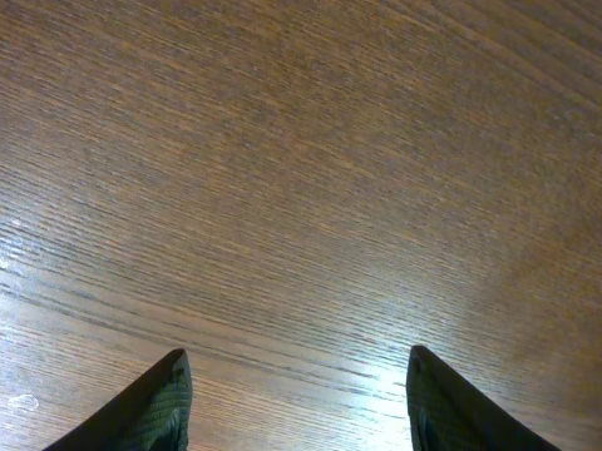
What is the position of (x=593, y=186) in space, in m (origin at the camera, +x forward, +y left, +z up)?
(0.168, -0.122, 0.017)

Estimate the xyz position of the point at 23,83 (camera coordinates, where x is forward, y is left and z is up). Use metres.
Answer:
(0.145, 0.099, 0.051)

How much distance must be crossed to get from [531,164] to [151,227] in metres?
0.16

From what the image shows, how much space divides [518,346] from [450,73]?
0.13 m

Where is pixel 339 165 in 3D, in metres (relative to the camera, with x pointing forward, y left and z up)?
(0.160, -0.015, 0.023)

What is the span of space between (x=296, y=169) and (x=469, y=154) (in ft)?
0.23

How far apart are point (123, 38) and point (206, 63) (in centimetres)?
2.9

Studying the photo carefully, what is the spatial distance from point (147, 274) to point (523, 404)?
199 mm

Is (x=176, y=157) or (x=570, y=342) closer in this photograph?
(x=176, y=157)

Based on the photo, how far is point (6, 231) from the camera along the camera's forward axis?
6.46 inches

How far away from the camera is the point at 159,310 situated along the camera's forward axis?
0.18m

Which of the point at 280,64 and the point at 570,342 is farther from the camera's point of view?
the point at 570,342

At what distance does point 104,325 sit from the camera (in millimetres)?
182

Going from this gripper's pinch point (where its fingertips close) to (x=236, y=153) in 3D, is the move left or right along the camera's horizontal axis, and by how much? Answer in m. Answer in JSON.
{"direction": "left", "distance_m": 0.024}

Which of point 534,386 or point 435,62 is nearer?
point 435,62

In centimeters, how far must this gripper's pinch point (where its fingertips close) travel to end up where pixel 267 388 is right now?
11.5

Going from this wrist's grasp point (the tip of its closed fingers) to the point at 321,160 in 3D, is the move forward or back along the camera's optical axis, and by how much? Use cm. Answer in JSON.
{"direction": "forward", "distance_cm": 6.4}

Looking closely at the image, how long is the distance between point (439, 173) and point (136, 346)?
0.506 feet

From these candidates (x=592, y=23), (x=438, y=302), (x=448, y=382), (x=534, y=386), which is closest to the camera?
(x=448, y=382)

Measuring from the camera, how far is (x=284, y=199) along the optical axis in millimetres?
164

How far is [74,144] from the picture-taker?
153mm

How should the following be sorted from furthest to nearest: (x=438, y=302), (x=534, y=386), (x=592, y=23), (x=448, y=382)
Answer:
1. (x=534, y=386)
2. (x=438, y=302)
3. (x=592, y=23)
4. (x=448, y=382)

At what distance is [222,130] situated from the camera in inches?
6.05

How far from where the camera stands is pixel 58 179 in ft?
0.52

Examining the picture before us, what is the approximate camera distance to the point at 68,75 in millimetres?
144

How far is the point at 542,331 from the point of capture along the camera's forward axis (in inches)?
7.63

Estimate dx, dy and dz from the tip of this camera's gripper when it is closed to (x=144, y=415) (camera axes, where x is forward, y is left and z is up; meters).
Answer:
(-0.027, 0.026, 0.002)
